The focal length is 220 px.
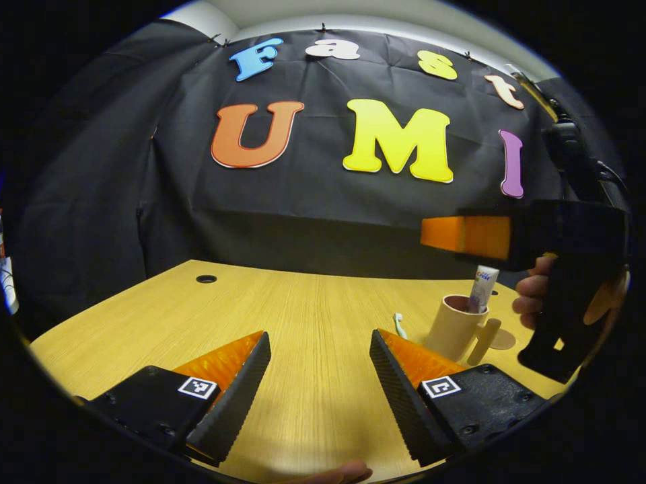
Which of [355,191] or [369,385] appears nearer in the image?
[369,385]

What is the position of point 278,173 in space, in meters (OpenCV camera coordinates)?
(-0.125, -0.224, 0.578)

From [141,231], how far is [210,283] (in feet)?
1.183

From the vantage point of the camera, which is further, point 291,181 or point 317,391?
point 291,181

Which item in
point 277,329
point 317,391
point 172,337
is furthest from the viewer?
point 277,329

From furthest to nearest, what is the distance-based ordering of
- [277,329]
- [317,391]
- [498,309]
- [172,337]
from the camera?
1. [498,309]
2. [277,329]
3. [172,337]
4. [317,391]

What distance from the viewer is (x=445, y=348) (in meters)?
0.227

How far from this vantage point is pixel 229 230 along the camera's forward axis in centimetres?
58.9

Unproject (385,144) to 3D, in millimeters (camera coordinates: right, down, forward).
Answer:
(184, -331, 561)

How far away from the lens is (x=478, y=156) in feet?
1.746

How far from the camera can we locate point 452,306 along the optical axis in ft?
0.883

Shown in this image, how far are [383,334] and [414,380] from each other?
0.059m

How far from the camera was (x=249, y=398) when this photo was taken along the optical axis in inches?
3.28

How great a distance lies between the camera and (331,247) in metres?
0.609

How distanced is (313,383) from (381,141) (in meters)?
0.664

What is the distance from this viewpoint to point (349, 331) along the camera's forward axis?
0.321 meters

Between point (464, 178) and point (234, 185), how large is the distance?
0.708 meters

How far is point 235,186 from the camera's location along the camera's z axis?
0.573 meters

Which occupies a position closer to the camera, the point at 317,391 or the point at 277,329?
the point at 317,391

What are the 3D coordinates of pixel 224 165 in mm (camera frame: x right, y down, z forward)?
(-299, -268, 568)

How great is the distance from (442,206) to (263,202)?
0.527 metres

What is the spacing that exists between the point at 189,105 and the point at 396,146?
73.0 centimetres

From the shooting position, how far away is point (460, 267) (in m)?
0.630
